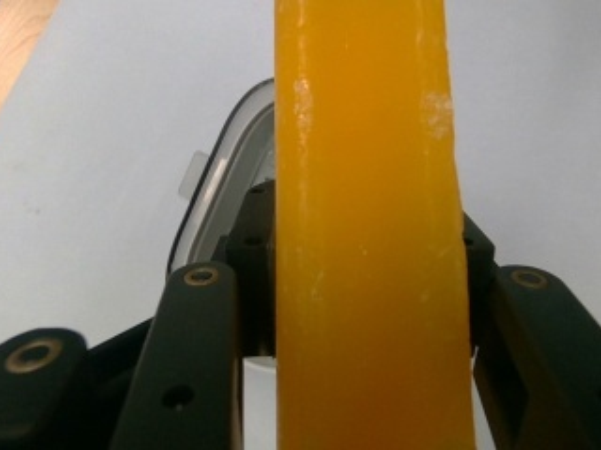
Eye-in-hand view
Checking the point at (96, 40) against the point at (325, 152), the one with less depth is the point at (325, 152).
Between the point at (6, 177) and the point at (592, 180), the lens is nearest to the point at (592, 180).
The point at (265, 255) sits 83 millimeters from the camera.
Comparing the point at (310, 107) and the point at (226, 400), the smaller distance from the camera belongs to the point at (226, 400).
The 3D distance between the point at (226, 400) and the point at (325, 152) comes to 44 millimeters.
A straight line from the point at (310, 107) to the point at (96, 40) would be 250 millimeters long.
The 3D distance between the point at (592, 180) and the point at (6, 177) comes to 340 millimeters.
